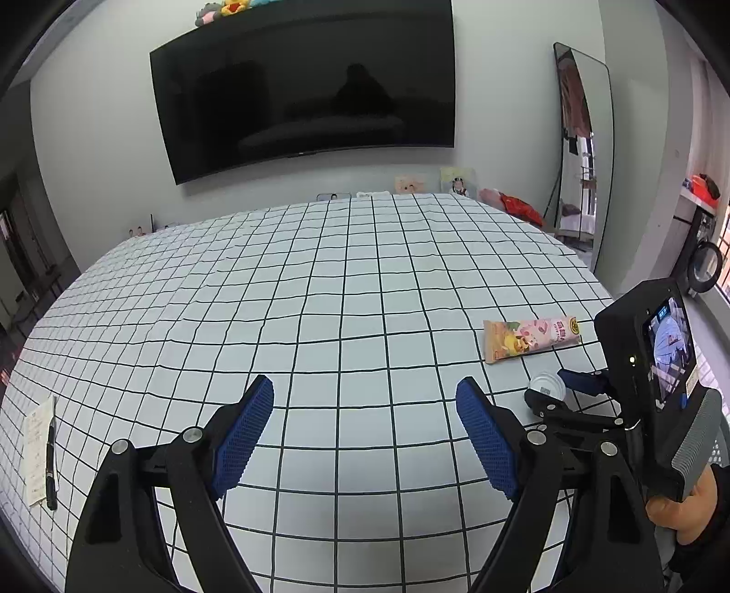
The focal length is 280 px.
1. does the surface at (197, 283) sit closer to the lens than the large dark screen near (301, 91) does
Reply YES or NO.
YES
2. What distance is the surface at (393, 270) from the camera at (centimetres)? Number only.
37.4
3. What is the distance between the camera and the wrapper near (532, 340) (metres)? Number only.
0.241
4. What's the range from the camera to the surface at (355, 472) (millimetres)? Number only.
188
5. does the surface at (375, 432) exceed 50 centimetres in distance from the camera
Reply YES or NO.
NO
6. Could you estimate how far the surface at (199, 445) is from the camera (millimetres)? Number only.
64
